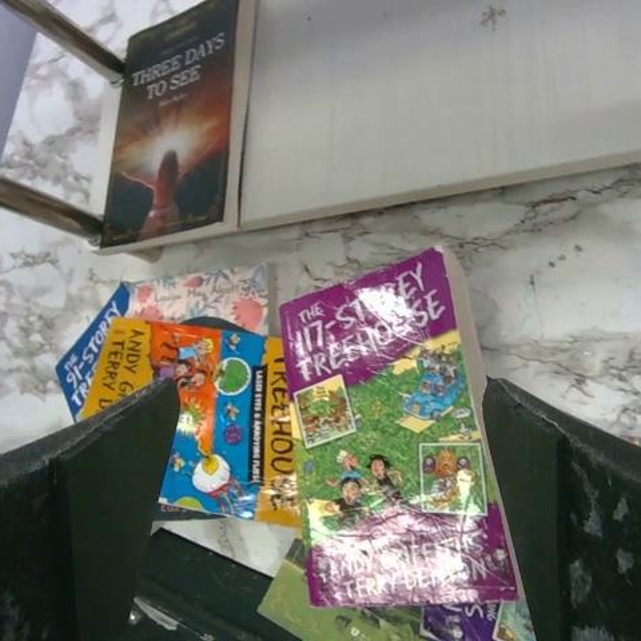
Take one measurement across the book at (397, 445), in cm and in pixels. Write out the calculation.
Physical size: about 19.6 cm
Edge pixels: (379, 270), (415, 604)
Size in pixels = sqrt((415 - 379)^2 + (604 - 270)^2) = 336 px
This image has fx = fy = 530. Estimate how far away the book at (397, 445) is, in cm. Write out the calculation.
Depth = focal length * physical size / size in pixels = 530 * 19.6 / 336 = 30.9 cm
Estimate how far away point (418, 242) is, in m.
0.40
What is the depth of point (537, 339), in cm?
34.3
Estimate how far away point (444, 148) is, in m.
0.33
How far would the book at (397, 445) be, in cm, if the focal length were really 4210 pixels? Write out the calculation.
Depth = focal length * physical size / size in pixels = 4210 * 19.6 / 336 = 245.6 cm
